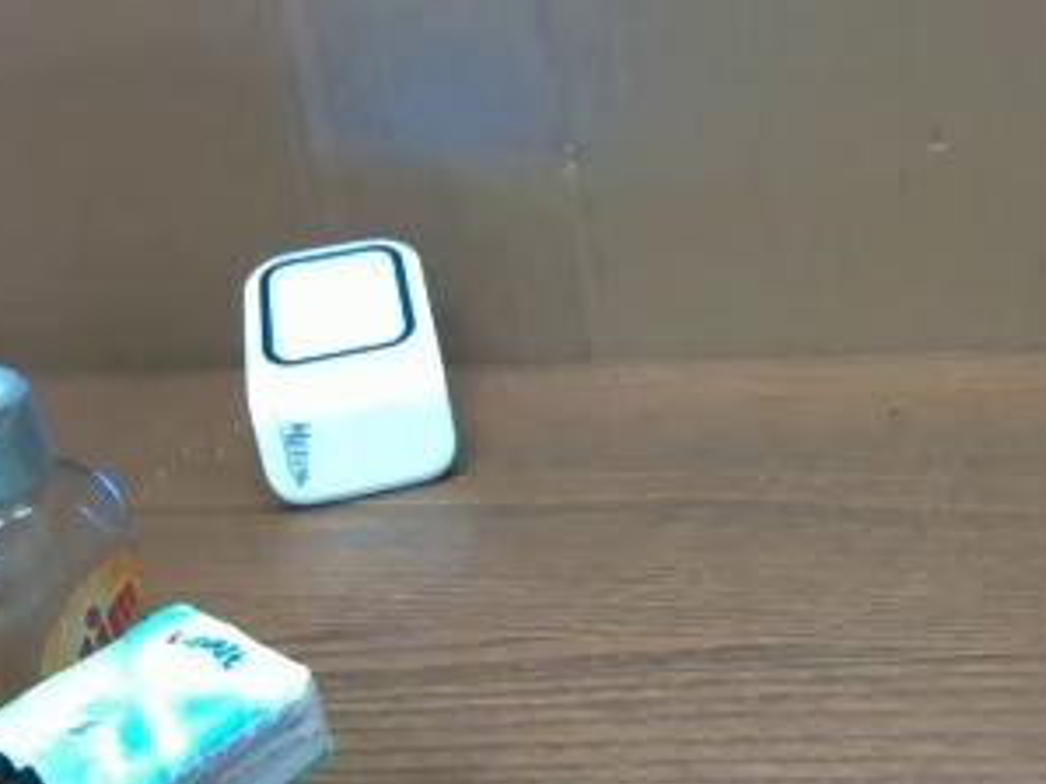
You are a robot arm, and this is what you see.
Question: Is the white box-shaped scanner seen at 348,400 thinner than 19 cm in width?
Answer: yes

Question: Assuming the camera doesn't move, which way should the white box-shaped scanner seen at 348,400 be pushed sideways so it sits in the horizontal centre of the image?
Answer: right

